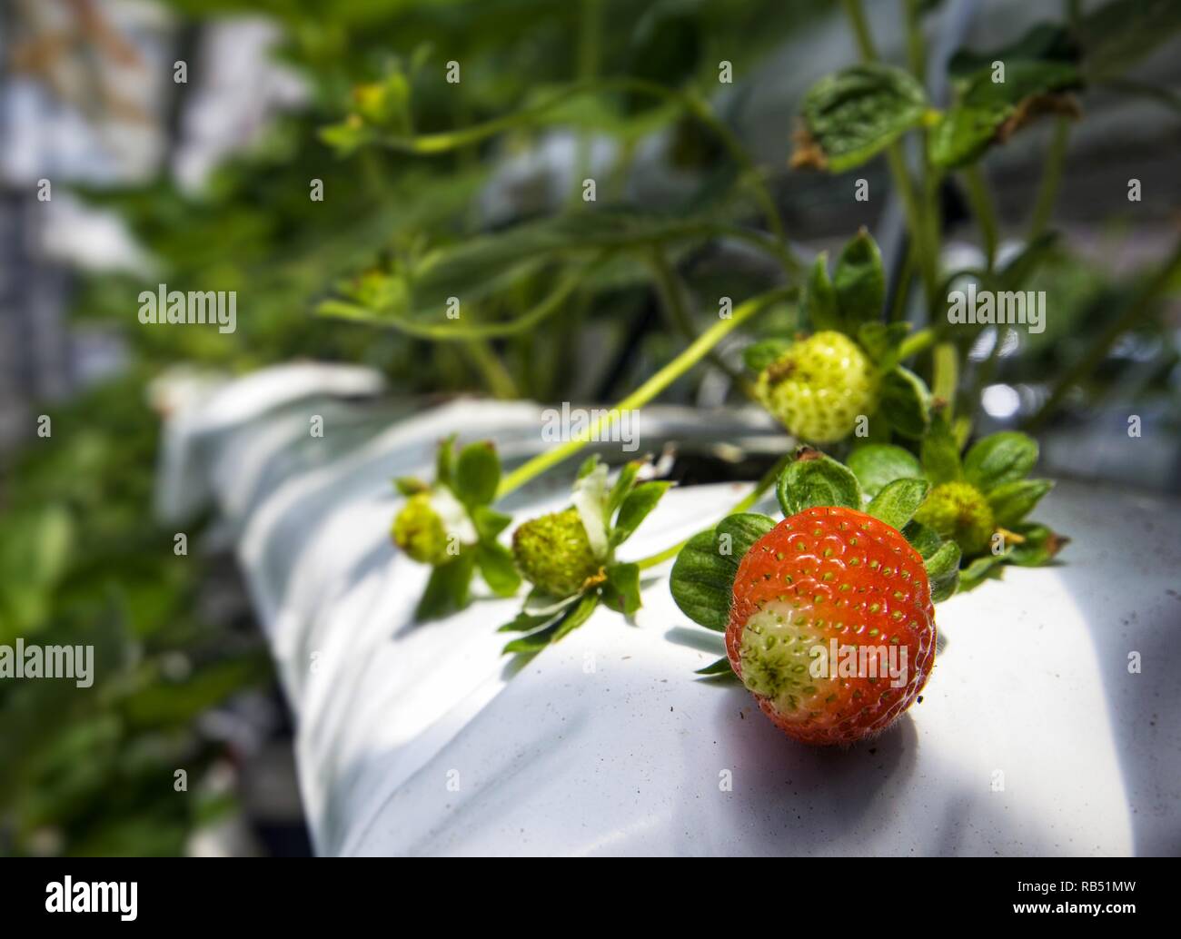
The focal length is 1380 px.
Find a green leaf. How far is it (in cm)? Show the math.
Position in the image: (1002, 98)
Edges: (928, 155), (1069, 36)
Apparent size = √((1069 − 928)² + (155 − 36)²) = 185 px
True size ≈ 3.1 cm
Distance = focal length × true size ÷ apparent size = 1380 × 3.1 ÷ 185 = 23.1 cm
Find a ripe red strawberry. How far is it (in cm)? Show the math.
Position in the image: (826, 608)
Edges: (828, 507), (838, 743)
Apparent size = √((838 − 828)² + (743 − 507)²) = 236 px
True size ≈ 3.1 cm
Distance = focal length × true size ÷ apparent size = 1380 × 3.1 ÷ 236 = 18.1 cm
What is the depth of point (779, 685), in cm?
17.9
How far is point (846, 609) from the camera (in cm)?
17.9
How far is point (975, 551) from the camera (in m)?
0.218
